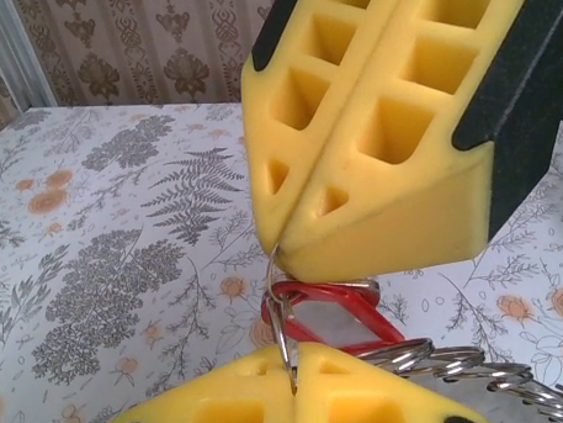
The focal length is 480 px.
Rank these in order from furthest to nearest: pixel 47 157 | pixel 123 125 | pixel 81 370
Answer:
pixel 123 125
pixel 47 157
pixel 81 370

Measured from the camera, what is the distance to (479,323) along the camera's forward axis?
1.059ft

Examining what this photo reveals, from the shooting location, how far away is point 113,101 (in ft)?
2.414

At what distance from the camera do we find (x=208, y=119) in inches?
23.70

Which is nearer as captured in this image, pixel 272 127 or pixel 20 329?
pixel 272 127

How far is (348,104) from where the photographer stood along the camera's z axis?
3.19 inches

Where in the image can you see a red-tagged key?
(343, 311)

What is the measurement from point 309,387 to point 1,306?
39.7 cm

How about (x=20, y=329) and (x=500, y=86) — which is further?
(x=20, y=329)

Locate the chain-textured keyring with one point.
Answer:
(527, 400)

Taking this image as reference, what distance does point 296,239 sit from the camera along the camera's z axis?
0.081 m

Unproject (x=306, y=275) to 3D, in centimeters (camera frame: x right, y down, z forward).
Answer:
(0.5, 1.2, 8.9)

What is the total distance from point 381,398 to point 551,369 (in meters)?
0.274

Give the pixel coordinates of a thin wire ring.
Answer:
[279, 313]

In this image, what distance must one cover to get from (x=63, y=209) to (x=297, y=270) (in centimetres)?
46.1

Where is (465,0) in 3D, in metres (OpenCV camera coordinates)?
(0.031, -0.035, 0.078)

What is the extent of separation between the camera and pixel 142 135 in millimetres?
591

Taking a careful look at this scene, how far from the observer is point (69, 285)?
401 millimetres

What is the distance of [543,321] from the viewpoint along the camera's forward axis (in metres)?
0.317

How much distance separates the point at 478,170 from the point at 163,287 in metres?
0.345
